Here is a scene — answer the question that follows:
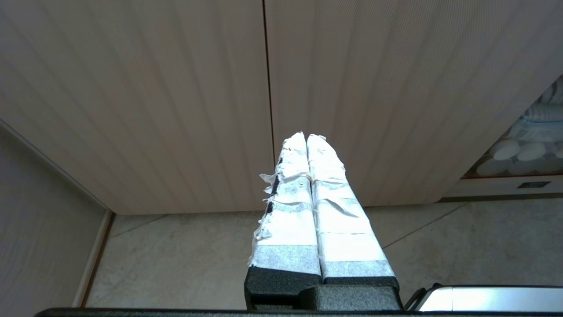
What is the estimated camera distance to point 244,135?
0.497 metres

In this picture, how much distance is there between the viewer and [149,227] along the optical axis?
802 millimetres

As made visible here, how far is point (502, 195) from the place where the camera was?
2.713 ft

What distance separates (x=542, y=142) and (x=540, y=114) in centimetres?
10.0

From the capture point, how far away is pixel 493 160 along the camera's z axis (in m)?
0.715

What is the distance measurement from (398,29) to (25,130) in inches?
23.43

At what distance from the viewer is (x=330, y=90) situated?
1.367ft

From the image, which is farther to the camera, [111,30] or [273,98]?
[273,98]

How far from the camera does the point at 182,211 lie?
0.751 metres

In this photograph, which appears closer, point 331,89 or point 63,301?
point 331,89

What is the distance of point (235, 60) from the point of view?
36.8 cm

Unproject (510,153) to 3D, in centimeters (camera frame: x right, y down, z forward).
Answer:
(55.7, -2.2, 69.1)

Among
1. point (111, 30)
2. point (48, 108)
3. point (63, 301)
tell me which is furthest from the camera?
point (63, 301)

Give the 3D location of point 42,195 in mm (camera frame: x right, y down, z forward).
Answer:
(-503, 68, 595)

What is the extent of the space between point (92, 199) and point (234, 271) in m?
0.414

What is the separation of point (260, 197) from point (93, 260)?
46.5 centimetres

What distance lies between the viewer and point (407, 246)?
2.483 feet

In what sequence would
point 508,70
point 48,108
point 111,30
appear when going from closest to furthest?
1. point 111,30
2. point 508,70
3. point 48,108

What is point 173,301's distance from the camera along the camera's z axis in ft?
2.271

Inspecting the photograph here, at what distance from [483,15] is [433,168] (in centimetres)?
35.4

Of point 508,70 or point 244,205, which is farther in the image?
point 244,205

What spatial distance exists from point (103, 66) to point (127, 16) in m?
0.090

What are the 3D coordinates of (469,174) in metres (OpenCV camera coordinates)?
(0.505, 0.030, 0.765)
